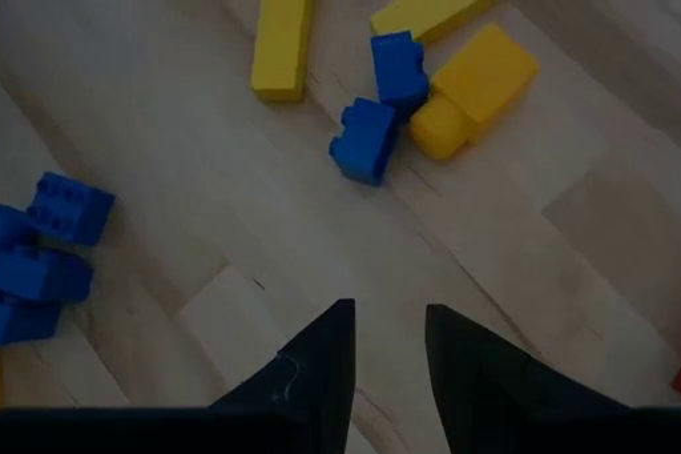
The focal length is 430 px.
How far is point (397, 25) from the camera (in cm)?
21.9
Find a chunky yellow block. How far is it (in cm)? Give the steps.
Location: (480, 81)
Endpoints: (419, 144), (518, 45)
Span in pixels = sqrt((518 - 419)^2 + (144 - 45)^2) = 140 px
Physical span: about 6.1 cm
Distance from the camera = focal length * physical span / span in pixels = 430 * 6.1 / 140 = 18.7 cm
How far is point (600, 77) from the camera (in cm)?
21.5
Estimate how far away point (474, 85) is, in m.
0.193
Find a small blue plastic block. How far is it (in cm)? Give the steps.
Location: (71, 207)
Endpoints: (58, 239), (79, 183)
Span in pixels = sqrt((79 - 58)^2 + (239 - 183)^2) = 60 px
Physical span: about 3.2 cm
Distance from the camera = focal length * physical span / span in pixels = 430 * 3.2 / 60 = 22.9 cm
